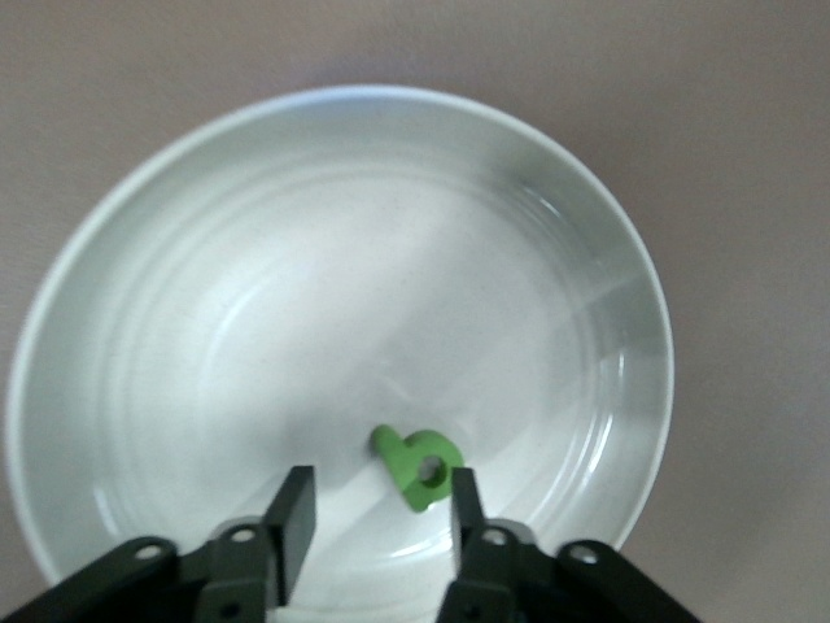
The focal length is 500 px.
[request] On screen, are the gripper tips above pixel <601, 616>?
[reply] yes
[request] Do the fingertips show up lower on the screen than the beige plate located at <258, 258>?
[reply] yes
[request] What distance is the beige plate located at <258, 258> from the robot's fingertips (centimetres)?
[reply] 8.6 cm
